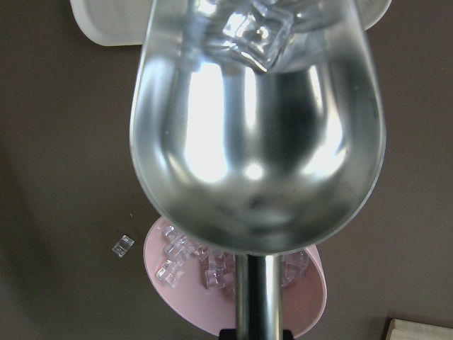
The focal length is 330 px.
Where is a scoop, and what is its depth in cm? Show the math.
Position in the image: (258, 142)
Opposite edges: (135, 170), (380, 170)
Span in pixels = 380 − 135 = 245 px
Actual span ≈ 10.3 cm
Distance from the camera = focal length × actual span / span in pixels = 330 × 10.3 / 245 = 13.9 cm
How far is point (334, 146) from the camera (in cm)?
13.9
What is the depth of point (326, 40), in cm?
14.7
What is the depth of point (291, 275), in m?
0.388
